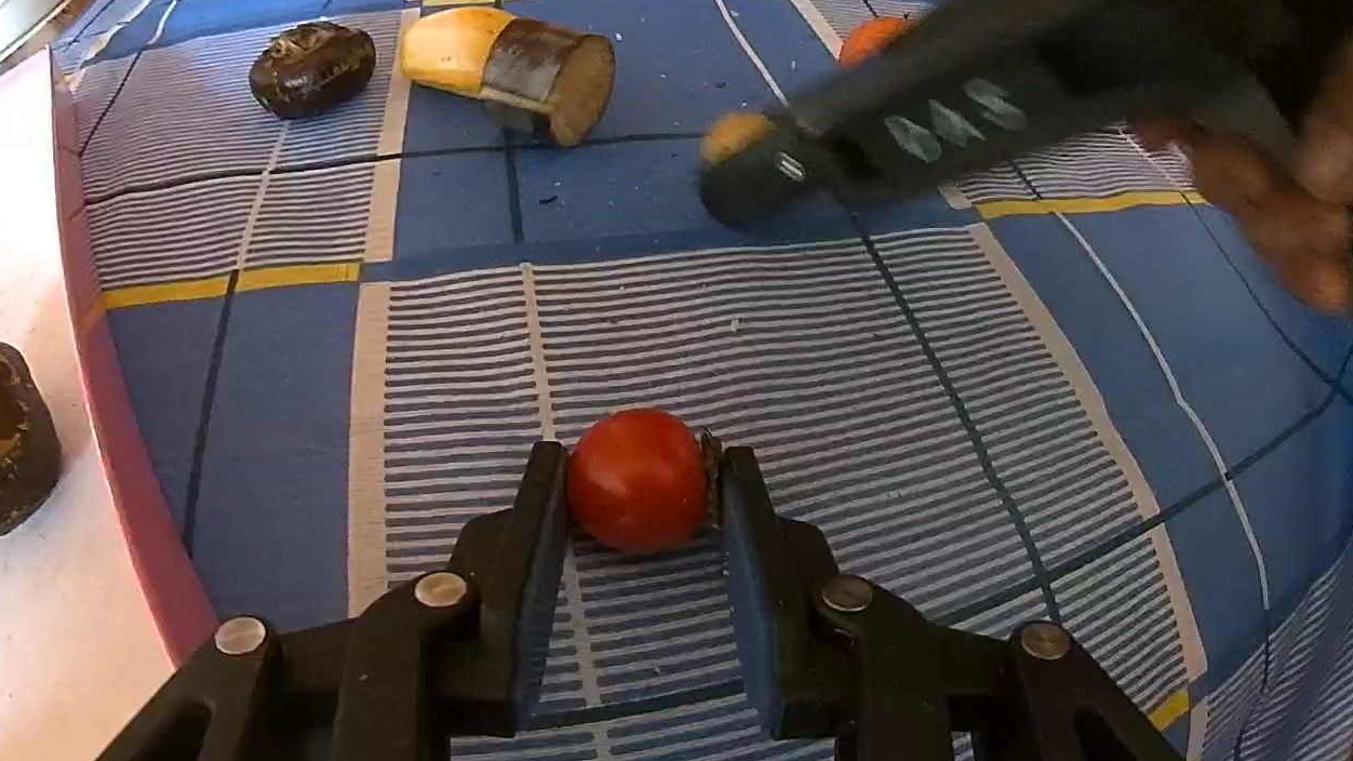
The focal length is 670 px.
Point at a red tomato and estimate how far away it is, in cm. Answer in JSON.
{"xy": [638, 480], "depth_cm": 10.7}
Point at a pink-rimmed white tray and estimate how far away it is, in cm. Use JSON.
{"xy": [103, 359], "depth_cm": 11.7}
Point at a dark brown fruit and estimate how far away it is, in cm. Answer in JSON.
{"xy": [312, 69], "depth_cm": 18.9}
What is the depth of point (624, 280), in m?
0.164
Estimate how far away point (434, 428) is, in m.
0.132
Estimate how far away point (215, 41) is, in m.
0.236
